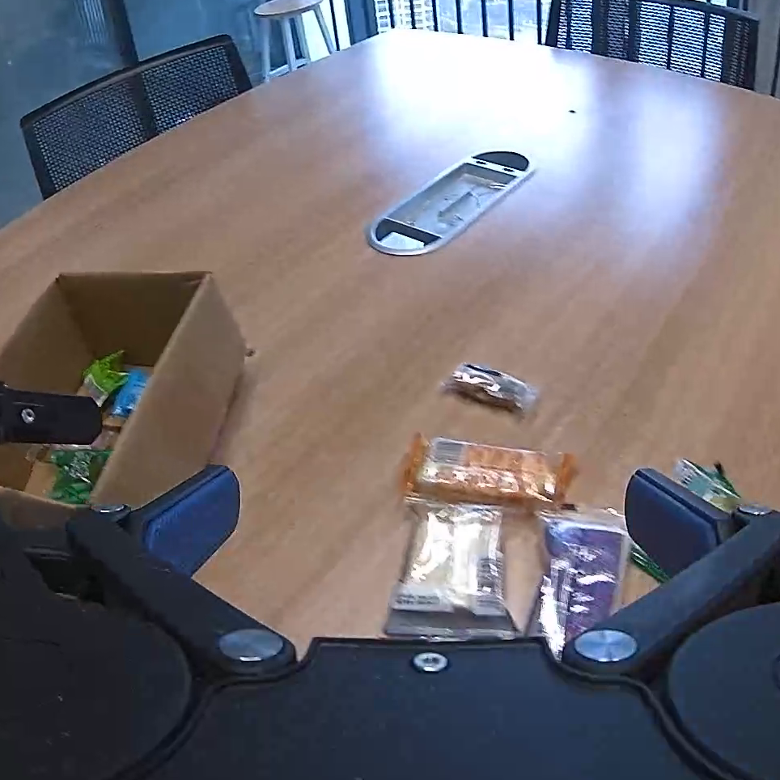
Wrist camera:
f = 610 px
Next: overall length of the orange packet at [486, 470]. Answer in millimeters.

106 mm

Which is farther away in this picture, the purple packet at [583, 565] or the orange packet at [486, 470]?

The orange packet

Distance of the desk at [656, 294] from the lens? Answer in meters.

0.513 m

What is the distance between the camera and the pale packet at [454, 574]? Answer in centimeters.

31.6 cm

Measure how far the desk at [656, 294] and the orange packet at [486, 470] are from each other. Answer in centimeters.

25.3 cm

